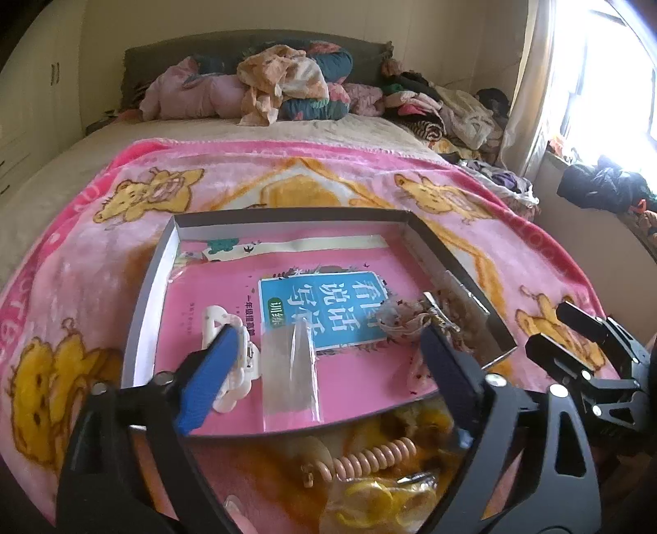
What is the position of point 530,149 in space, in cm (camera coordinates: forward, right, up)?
(115.7, 136.5, 74.8)

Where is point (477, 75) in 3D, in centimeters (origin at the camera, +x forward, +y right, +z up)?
(153.1, 137.8, 170.1)

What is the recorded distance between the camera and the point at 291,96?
3.034 ft

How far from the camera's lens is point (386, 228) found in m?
0.329

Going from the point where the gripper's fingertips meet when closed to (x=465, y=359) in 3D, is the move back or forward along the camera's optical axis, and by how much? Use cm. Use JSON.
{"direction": "back", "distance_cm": 5.3}

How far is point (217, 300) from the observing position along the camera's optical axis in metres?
0.213

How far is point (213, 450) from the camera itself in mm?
117

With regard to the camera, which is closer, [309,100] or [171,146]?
[171,146]

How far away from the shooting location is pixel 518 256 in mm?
353

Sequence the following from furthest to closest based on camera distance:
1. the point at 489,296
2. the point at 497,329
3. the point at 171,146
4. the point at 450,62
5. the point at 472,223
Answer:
1. the point at 450,62
2. the point at 171,146
3. the point at 472,223
4. the point at 489,296
5. the point at 497,329

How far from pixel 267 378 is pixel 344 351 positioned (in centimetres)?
6.6

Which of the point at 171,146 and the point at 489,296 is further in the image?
the point at 171,146

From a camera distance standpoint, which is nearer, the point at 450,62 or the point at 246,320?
the point at 246,320

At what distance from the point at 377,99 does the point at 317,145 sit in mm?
1165

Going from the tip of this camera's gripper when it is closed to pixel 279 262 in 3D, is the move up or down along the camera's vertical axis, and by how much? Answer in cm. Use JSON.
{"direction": "up", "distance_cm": 3.3}

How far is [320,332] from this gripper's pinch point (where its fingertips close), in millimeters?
76

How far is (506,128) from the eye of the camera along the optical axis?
1234 mm

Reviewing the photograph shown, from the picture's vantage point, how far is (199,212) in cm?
25.3

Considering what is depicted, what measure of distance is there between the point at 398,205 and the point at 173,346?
394mm

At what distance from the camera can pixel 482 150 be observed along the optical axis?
137.5 cm

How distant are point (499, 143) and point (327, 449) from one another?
75.65 inches

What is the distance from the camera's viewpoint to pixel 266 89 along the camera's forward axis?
862 mm

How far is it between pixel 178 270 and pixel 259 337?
0.391 ft

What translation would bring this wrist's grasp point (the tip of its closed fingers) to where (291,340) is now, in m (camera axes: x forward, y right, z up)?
(0.044, -0.026, -0.023)

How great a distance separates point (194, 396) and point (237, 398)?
0.089 m

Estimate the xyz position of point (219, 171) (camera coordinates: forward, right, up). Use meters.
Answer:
(0.422, -0.204, 0.167)

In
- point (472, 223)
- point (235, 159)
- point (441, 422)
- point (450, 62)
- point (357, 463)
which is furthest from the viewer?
point (450, 62)
